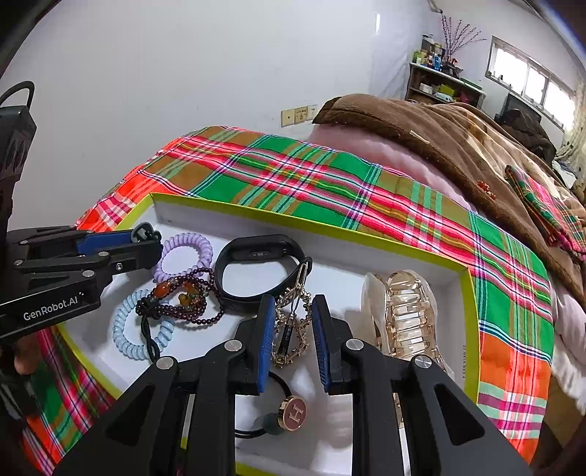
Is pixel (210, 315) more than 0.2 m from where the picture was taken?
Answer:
no
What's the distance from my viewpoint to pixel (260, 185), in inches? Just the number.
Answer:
9.1
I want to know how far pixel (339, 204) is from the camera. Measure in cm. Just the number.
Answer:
21.0
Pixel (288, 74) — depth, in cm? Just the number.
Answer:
84.3
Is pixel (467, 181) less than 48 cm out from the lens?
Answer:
yes
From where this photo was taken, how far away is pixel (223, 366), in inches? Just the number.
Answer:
2.6
